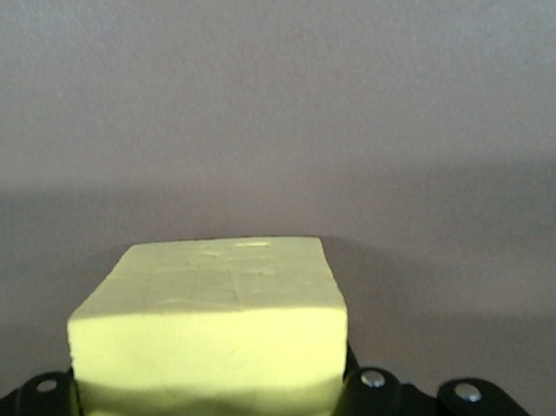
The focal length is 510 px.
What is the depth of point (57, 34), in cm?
17.6
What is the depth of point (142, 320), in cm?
10.8
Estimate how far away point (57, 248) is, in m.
0.183
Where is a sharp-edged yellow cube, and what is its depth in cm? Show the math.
Pixel: (208, 343)
Opposite edges: (70, 345), (345, 345)
Span in pixels = 345 − 70 = 275 px
Physical span ≈ 6.1 cm
Depth = focal length × physical span ÷ span in pixels = 510 × 6.1 ÷ 275 = 11.3 cm
